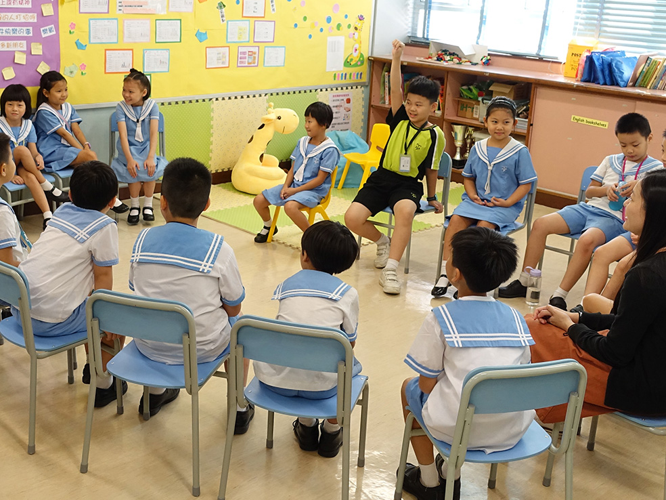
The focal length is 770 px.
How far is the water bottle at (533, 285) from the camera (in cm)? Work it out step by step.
Opposite edges: (535, 268), (532, 309)
Physical size ≈ 21.3 cm
Apparent size = sqrt((535 - 532)^2 + (309 - 268)^2) = 41 px
Distance = focal length * physical size / apparent size = 770 * 21.3 / 41 = 400.0 cm
